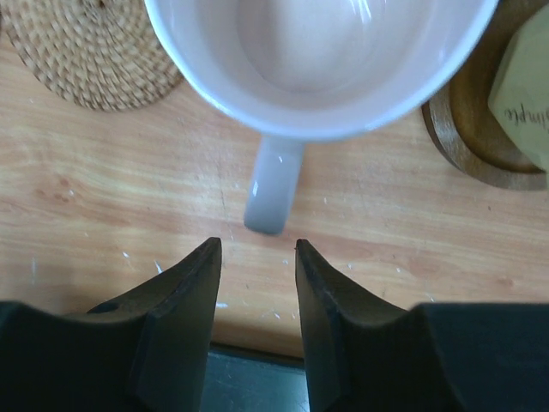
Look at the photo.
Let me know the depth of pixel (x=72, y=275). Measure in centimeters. Approx. 22.5 centimeters
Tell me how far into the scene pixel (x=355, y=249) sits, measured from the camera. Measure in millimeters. Approx. 201 millimeters
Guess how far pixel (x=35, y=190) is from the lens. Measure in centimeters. Approx. 20.8 centimeters
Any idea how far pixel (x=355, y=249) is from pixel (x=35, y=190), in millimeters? Approx. 203 millimeters
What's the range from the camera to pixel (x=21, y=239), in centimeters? Approx. 22.0 centimeters
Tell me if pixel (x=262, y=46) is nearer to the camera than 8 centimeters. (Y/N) N
